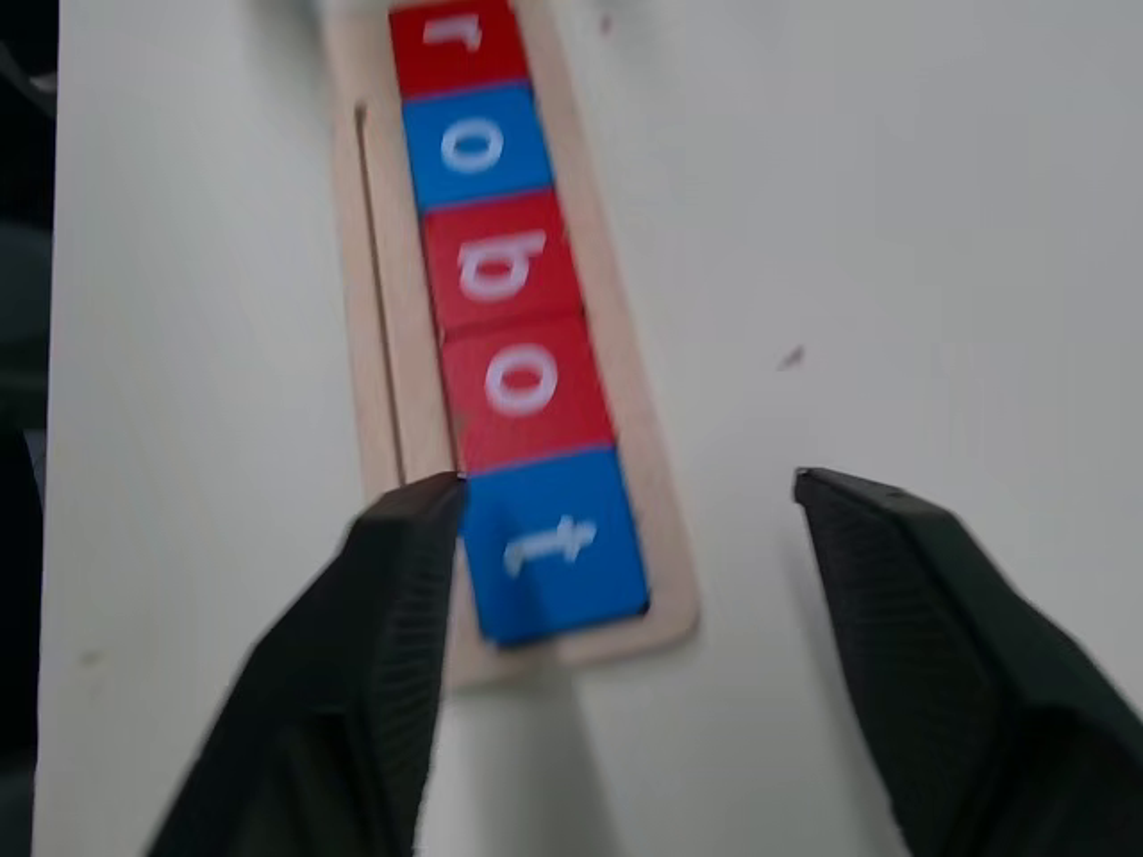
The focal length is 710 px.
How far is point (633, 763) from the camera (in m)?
0.123
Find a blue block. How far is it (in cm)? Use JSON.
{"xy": [549, 527], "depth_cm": 12.8}
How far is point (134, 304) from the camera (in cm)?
15.2
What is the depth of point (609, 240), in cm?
14.9
